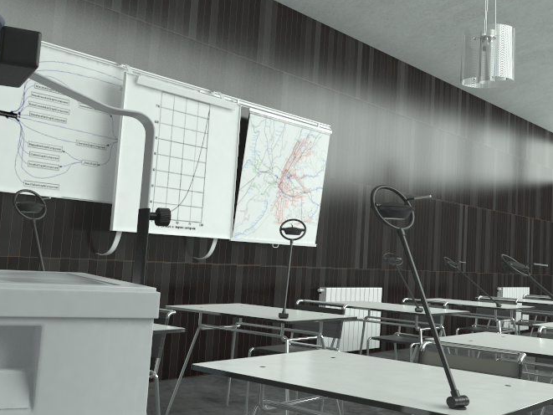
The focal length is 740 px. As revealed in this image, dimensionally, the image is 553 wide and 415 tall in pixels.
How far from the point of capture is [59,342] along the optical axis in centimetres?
114

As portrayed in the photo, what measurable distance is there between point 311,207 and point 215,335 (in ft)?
5.14

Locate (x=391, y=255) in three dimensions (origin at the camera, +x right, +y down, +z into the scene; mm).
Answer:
(1258, 527, 8240)

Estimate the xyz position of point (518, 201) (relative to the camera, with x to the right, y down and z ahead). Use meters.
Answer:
(3.61, -0.10, 11.25)

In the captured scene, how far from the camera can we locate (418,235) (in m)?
8.74

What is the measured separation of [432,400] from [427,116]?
7.39 meters

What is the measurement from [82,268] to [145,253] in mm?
3684

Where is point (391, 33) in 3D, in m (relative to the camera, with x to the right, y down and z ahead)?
(1.21, -1.82, 7.75)

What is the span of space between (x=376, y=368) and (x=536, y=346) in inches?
48.9

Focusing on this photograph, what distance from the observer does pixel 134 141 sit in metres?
5.02

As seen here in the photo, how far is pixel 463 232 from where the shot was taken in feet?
31.9

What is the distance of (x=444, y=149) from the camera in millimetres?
9296

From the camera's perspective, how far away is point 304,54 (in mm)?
6977

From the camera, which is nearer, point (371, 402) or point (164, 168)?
point (371, 402)

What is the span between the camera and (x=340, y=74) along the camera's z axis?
7.46 m

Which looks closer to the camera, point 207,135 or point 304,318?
point 304,318

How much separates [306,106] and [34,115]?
301cm

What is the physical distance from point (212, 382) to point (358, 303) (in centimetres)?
125

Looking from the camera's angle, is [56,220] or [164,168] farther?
[164,168]

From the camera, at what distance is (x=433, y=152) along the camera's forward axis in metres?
9.06

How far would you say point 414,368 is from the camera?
2.41 metres

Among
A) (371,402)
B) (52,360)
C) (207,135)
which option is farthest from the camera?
(207,135)

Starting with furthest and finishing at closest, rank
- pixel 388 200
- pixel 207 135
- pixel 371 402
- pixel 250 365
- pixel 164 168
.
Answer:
pixel 388 200, pixel 207 135, pixel 164 168, pixel 250 365, pixel 371 402
